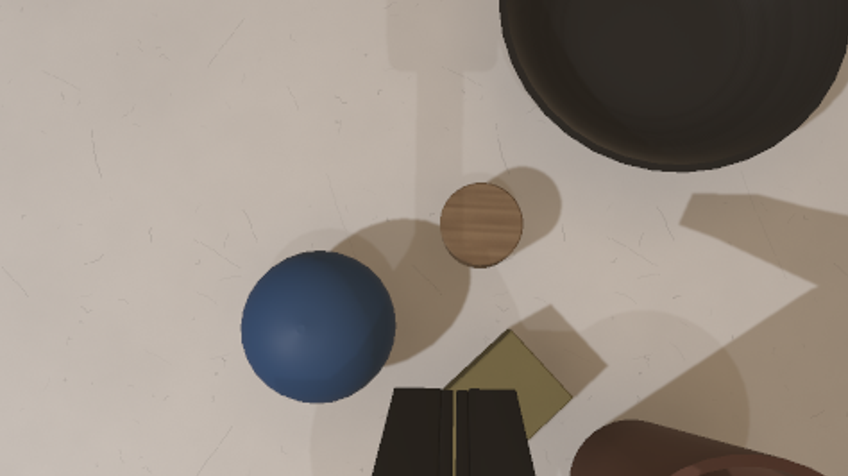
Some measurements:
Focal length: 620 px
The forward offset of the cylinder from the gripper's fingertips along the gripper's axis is 4.6 inches.
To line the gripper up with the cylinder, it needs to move 0.3 inches to the right.
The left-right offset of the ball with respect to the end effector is 1.8 inches to the left.
